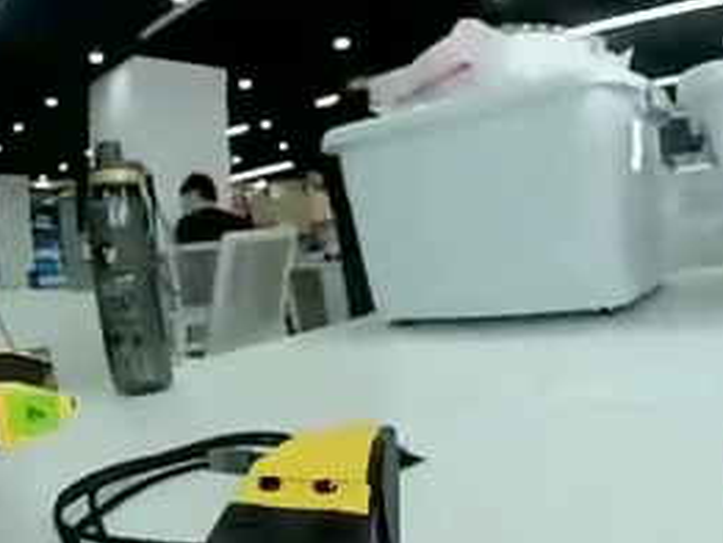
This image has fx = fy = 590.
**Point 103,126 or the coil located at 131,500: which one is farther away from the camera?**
point 103,126

